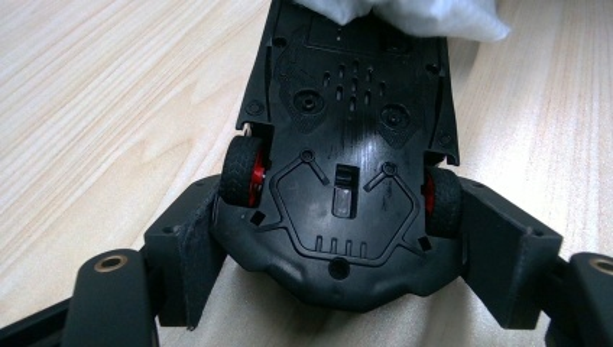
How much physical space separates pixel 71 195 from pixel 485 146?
17.1 cm

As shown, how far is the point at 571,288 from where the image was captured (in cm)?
5.3

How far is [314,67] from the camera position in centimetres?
9.1

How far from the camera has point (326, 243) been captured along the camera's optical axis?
0.07 metres

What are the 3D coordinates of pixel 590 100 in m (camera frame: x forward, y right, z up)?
(0.124, 0.113, 0.029)

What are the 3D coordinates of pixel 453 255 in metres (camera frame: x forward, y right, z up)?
(0.074, 0.035, -0.019)

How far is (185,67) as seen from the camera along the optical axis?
16.8 cm

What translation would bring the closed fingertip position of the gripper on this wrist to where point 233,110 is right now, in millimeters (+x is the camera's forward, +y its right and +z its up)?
(33, -44, 37)

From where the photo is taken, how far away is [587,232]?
0.324 ft

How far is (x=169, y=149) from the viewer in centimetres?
13.9

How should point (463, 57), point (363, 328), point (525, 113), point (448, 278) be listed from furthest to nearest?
point (463, 57) → point (525, 113) → point (363, 328) → point (448, 278)

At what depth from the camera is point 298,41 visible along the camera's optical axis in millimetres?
94

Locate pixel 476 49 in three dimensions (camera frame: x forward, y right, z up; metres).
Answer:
(0.146, 0.080, 0.058)

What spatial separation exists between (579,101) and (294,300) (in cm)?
13.4

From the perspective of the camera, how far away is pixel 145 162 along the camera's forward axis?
0.452ft

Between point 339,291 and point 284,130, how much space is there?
0.04 m

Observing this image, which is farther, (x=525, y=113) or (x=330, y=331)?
(x=525, y=113)

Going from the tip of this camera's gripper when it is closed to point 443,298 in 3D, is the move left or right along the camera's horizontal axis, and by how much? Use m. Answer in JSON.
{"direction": "right", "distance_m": 0.032}

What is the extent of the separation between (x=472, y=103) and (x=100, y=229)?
0.523 feet

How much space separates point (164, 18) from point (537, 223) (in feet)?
0.72

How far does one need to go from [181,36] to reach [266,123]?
0.14 metres

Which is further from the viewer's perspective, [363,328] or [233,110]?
[233,110]

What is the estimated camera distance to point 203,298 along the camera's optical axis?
0.07 meters

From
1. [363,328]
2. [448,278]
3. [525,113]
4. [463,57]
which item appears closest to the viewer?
[448,278]

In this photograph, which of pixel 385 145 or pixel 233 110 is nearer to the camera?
pixel 385 145

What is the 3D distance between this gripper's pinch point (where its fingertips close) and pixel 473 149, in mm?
57

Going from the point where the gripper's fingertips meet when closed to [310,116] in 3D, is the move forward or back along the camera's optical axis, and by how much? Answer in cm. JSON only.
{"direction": "back", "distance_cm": 2.9}
